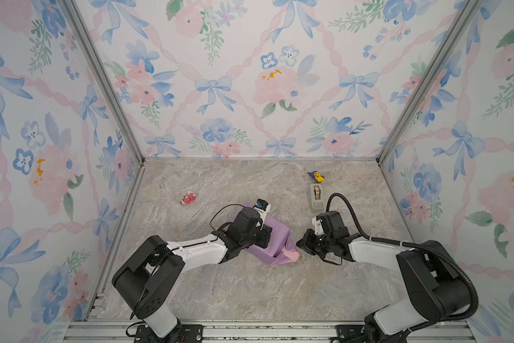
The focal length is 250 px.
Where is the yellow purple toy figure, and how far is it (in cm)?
(319, 178), 114.5 cm
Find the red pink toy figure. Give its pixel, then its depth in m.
(190, 197), 1.066 m
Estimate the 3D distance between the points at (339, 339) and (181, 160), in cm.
97.0
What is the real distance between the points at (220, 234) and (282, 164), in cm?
64.1
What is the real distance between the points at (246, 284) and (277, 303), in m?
0.12
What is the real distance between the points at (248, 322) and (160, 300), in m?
0.43
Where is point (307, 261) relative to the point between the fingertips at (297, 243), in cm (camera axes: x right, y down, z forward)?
3.0, 5.8, -2.9
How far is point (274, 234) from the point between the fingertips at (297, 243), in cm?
10.9
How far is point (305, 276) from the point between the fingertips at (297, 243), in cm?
12.0
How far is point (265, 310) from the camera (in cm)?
81.2
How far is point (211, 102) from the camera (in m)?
1.06
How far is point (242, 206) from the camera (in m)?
0.79
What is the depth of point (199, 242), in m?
0.59
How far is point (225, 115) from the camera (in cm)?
109.7
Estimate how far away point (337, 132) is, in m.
1.18
